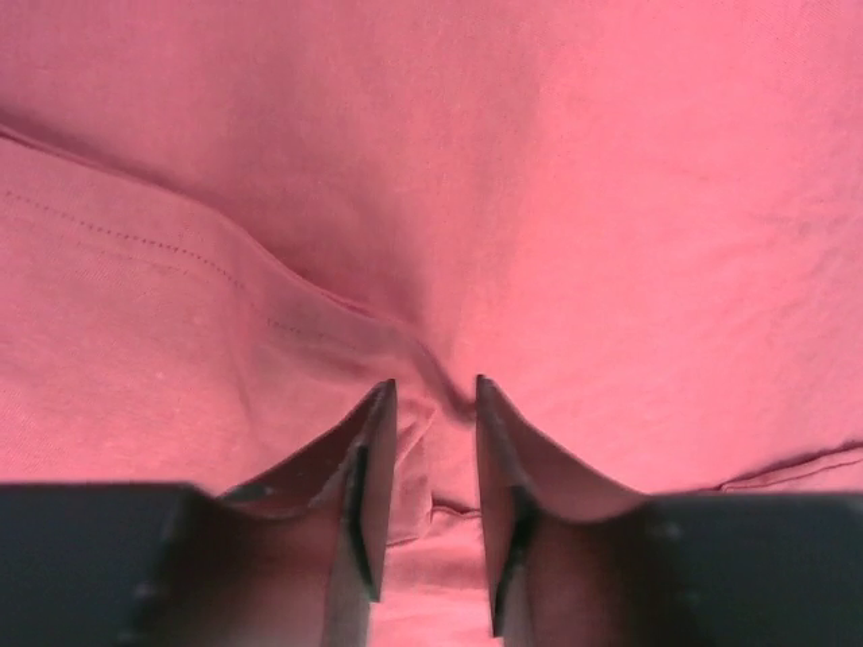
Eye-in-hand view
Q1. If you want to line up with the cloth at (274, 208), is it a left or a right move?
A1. left

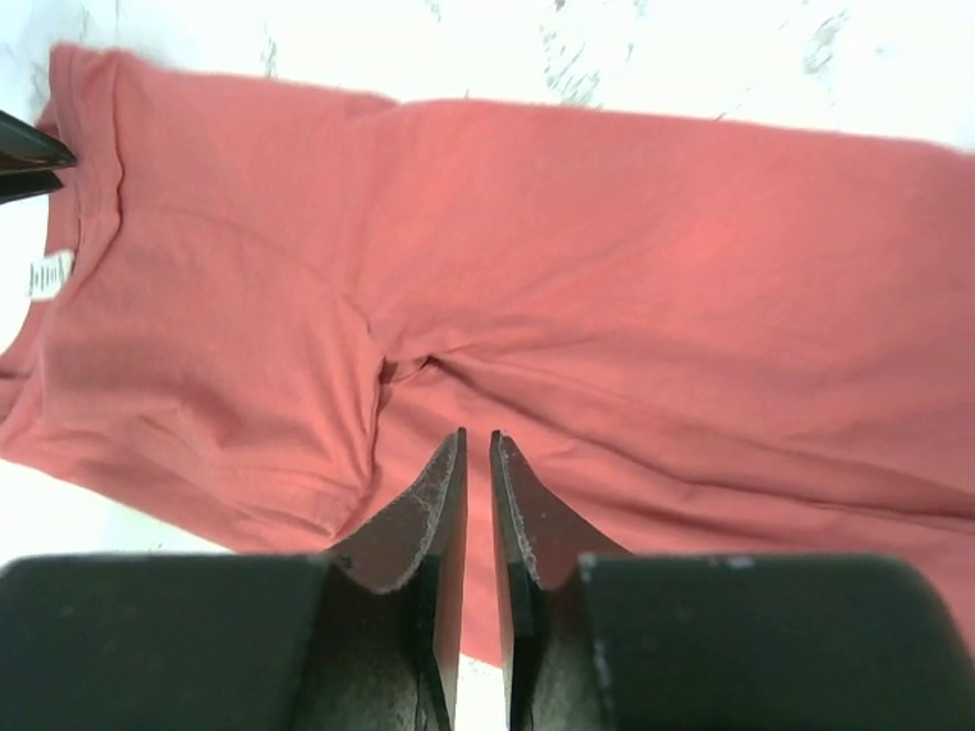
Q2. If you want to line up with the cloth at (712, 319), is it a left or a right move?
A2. right

